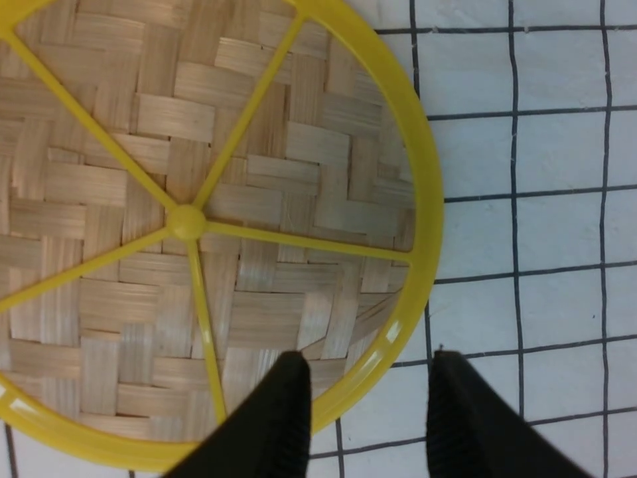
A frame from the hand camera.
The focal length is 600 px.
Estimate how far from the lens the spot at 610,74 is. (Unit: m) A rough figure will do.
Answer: 0.29 m
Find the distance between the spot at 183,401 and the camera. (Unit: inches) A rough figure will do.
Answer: 10 in
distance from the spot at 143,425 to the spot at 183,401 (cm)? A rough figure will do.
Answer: 2 cm
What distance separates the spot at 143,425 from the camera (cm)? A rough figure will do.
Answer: 25 cm
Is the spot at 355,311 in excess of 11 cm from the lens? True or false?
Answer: True
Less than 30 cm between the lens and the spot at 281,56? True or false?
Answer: True
